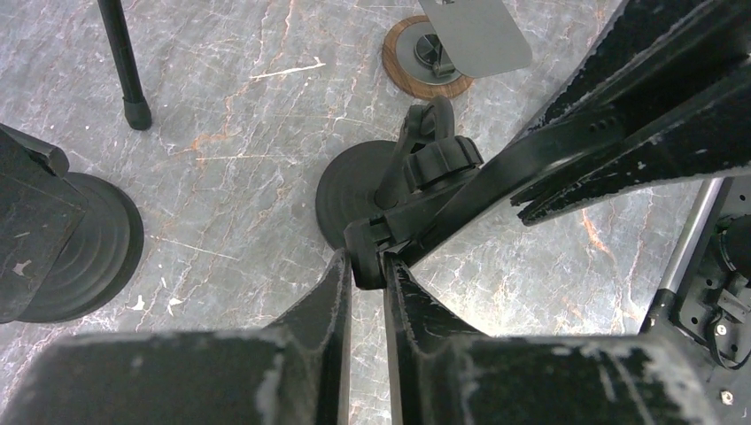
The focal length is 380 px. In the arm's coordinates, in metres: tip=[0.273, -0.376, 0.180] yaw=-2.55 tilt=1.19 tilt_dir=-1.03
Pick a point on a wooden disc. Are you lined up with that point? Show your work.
Wooden disc: at (423, 90)
Where the gripper would land if lowered vertically: (376, 261)
Gap right in the picture ≈ 0.062 m
Gap up in the picture ≈ 0.189 m
Picture right, in the arm's axes = (cos(yaw), sin(yaw)) = (cos(-2.55), sin(-2.55)) = (-0.830, -0.558)
Picture up, in the arm's axes = (-sin(yaw), cos(yaw)) = (0.558, -0.830)
Move = gap right × picture right + gap up × picture up = 0.062 × (-0.830, -0.558) + 0.189 × (0.558, -0.830) = (0.054, -0.191) m
New position = tip + move = (0.273, -0.376) + (0.054, -0.191) = (0.327, -0.567) m
Length of the move = √(0.054² + (-0.191)²) = 0.198 m
Lined up (within 0.02 m)? 0.198 ≥ 0.02, so no
